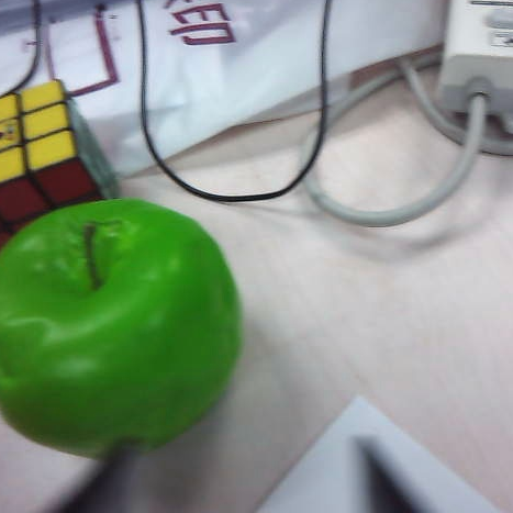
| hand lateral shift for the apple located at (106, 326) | 4 centimetres to the left |
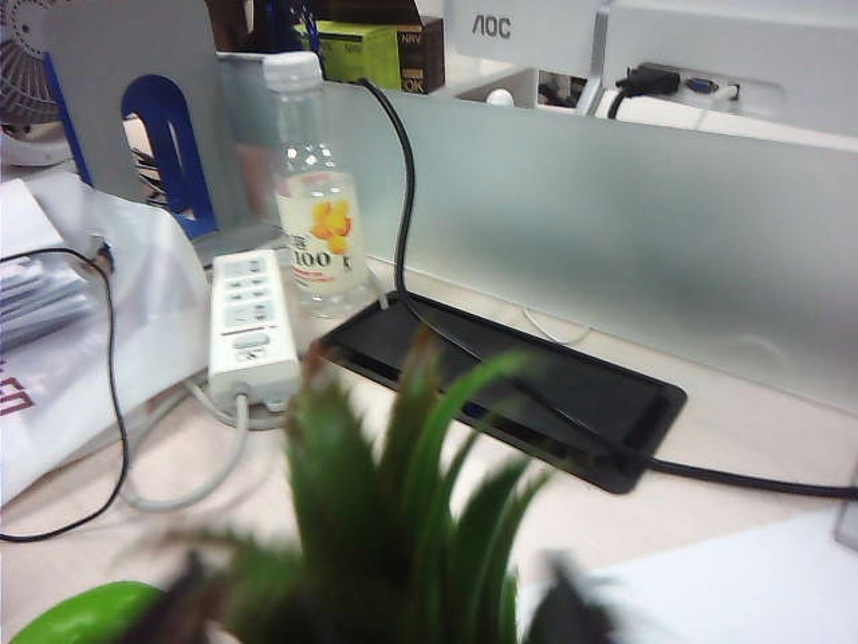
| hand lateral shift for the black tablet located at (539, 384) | 8 centimetres to the right |
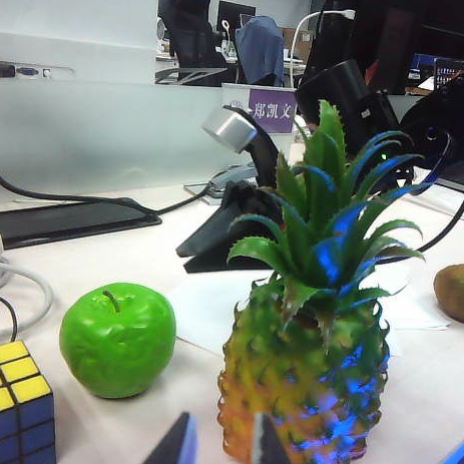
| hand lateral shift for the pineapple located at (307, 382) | 3 centimetres to the right |
